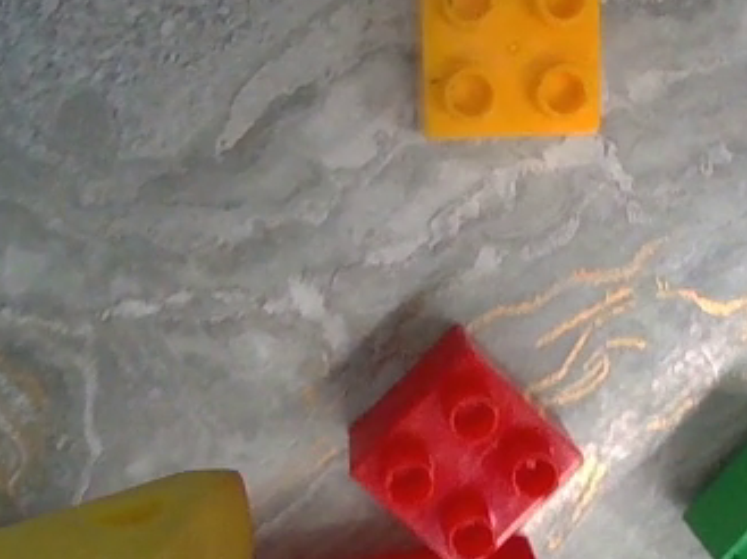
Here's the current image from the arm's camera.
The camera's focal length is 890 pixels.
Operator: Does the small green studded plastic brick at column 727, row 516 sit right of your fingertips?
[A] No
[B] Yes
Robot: B
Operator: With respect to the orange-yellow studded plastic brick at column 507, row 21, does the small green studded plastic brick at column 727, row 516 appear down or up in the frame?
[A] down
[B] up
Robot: A
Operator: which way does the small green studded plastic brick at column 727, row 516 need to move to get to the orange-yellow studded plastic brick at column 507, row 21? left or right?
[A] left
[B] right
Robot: A
